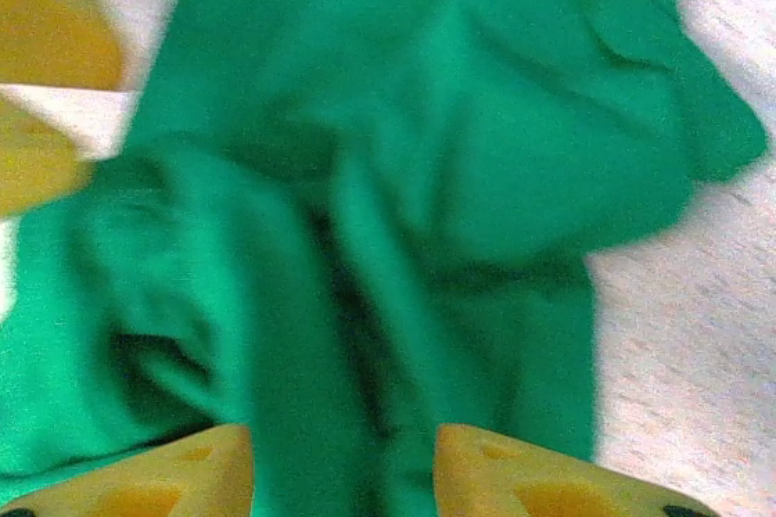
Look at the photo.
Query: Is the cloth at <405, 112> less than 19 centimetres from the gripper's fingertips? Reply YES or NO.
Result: YES.
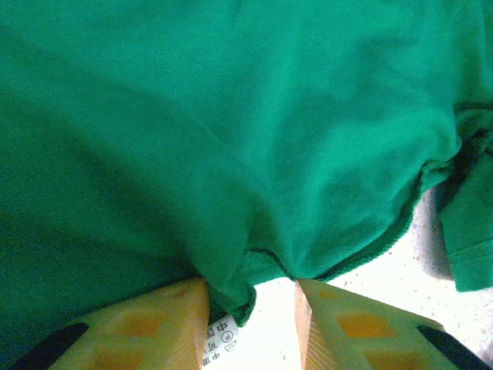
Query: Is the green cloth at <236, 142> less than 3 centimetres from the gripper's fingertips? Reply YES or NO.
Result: NO.
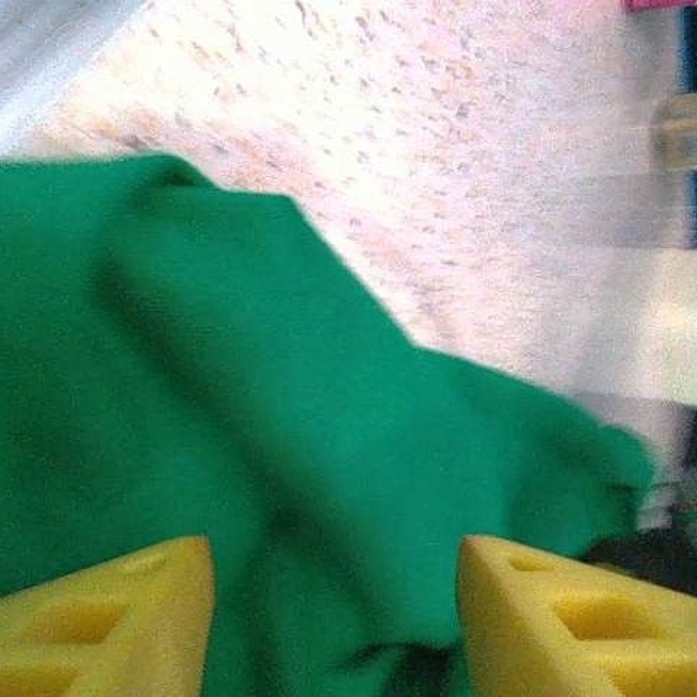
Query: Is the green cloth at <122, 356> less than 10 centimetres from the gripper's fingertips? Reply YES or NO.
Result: YES.
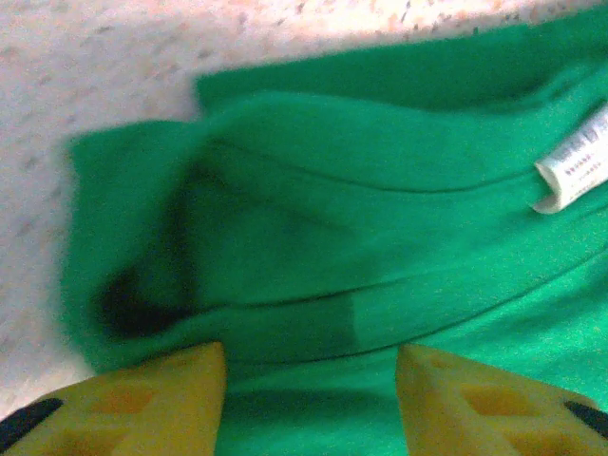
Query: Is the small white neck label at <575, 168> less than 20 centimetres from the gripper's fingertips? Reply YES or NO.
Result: YES.
